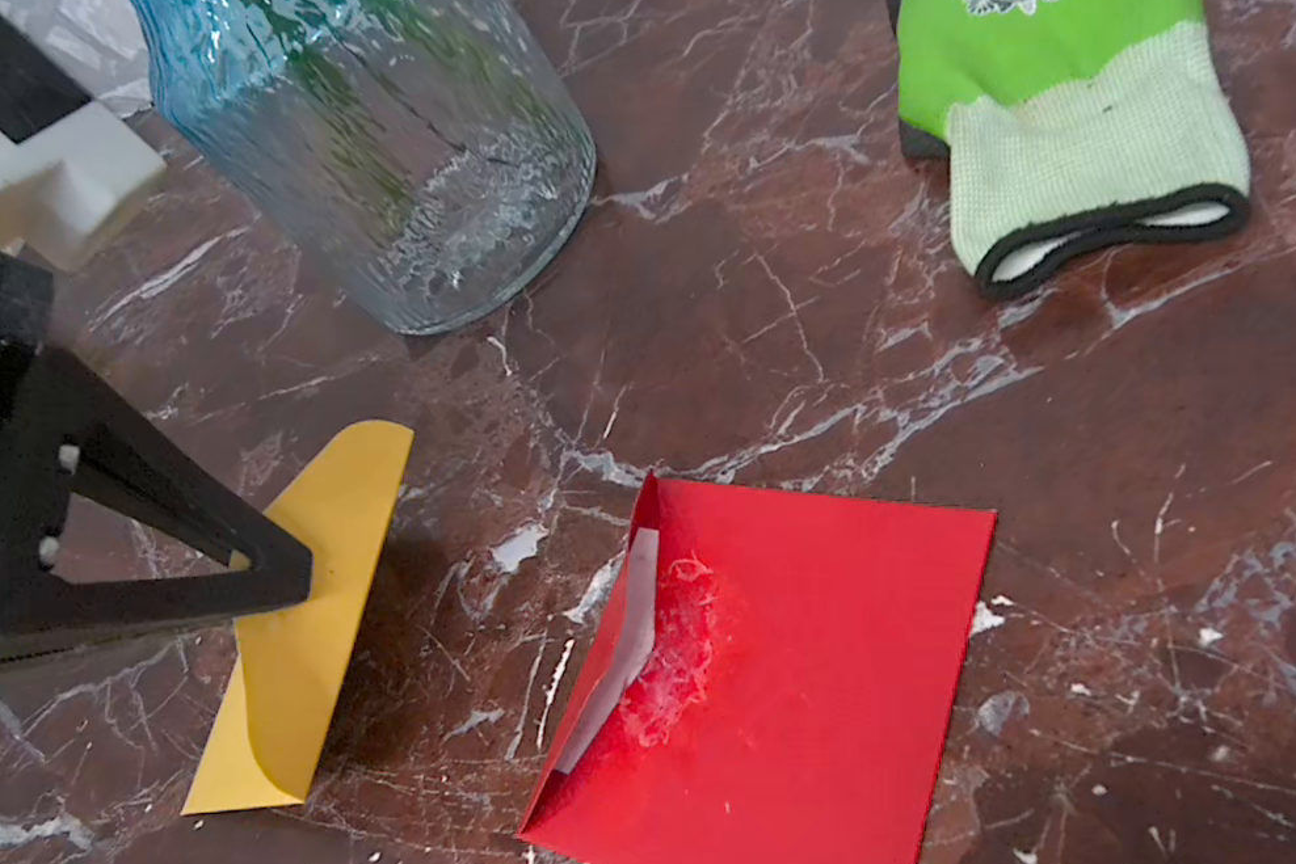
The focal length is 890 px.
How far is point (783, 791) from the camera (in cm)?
22.2
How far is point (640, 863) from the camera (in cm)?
22.9
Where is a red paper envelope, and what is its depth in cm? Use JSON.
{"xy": [739, 780], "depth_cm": 22.8}
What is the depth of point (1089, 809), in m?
0.194
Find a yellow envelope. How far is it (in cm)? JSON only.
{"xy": [336, 506], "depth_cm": 27.3}
